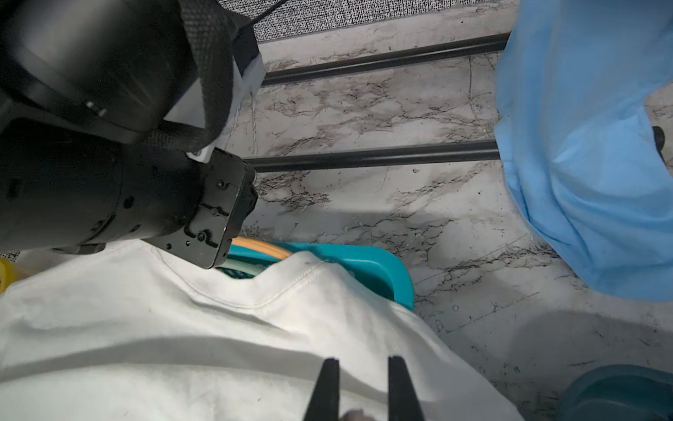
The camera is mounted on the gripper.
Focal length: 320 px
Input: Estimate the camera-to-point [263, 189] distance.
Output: Close to 18.5 inches.
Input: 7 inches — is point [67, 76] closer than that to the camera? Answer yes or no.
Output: Yes.
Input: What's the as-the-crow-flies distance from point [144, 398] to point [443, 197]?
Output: Roughly 12.4 inches.
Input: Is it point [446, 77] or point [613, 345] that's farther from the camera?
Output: That's point [446, 77].
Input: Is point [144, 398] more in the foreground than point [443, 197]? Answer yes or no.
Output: Yes.
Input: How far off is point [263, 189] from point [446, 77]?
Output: 12.0 inches or so.
